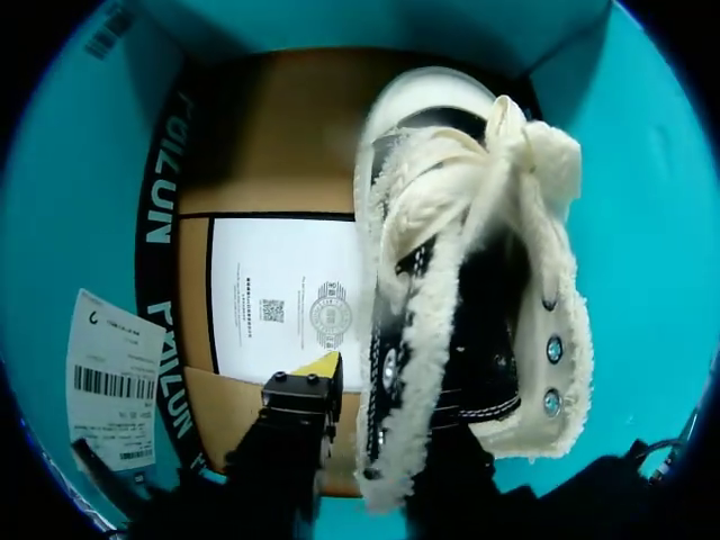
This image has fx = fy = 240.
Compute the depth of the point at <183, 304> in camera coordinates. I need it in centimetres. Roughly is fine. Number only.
14
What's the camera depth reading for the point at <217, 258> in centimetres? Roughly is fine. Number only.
14
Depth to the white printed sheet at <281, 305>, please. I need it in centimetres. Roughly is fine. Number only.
14
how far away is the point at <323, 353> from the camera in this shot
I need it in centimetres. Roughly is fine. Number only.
14
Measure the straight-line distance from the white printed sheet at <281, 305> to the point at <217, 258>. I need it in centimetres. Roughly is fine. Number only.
5
